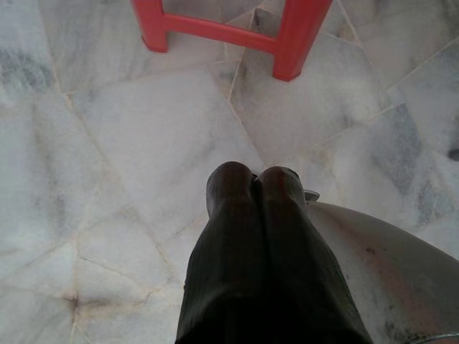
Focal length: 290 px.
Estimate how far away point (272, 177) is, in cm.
8.5
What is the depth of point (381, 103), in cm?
64.3
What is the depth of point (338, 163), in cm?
64.5
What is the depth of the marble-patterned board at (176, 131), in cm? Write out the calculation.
Actual size ≈ 28.2 cm
Opposite edges: (116, 168), (226, 101)
Apparent size = √((226 - 116)² + (168 - 101)²) = 129 px
Depth = focal length · actual size / apparent size = 290 · 28.2 / 129 = 63.4 cm
